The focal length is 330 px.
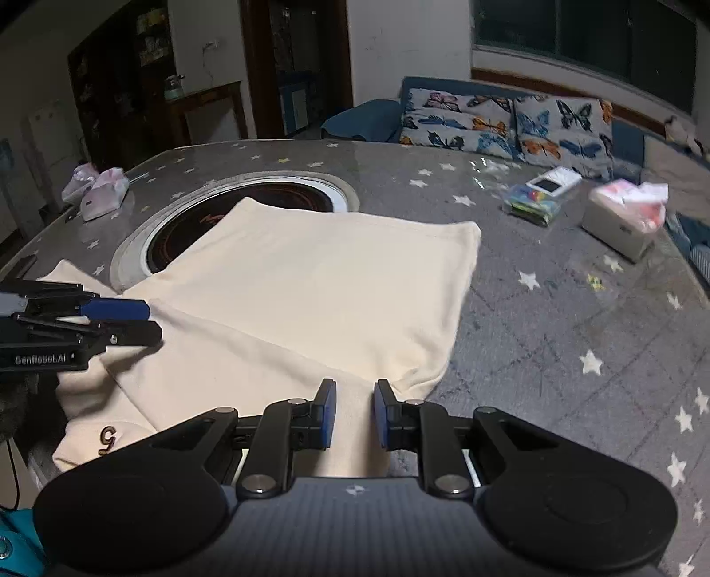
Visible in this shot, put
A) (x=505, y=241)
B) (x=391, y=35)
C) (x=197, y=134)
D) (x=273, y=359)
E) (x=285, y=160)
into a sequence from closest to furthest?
(x=273, y=359), (x=505, y=241), (x=285, y=160), (x=391, y=35), (x=197, y=134)

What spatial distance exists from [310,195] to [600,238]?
1.213 ft

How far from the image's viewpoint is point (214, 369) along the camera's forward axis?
203 millimetres

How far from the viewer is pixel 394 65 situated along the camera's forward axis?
1.689 metres

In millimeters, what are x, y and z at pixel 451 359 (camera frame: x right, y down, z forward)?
(63, 34, 206)

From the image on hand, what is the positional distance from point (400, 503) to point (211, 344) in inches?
7.96

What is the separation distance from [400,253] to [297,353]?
0.425 ft

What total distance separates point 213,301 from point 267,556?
0.248m

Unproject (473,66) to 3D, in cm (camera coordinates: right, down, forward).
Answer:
(78.7, -159.3, 165.3)

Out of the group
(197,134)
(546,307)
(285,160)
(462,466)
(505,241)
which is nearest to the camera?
(462,466)

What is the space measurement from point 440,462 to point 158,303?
0.267 meters

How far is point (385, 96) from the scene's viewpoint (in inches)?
72.99

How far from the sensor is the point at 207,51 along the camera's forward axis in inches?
74.60

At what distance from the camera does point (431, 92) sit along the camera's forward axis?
1.584m

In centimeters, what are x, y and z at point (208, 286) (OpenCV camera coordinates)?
(-13.0, -1.8, 27.4)

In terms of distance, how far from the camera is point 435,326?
0.216 meters

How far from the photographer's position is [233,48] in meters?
1.855

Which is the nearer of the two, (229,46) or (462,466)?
(462,466)

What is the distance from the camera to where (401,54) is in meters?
1.621

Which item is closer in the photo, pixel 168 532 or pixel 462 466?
pixel 168 532

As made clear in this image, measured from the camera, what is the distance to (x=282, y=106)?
270.7cm

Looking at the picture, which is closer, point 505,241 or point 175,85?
point 505,241

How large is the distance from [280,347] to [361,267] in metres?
0.101
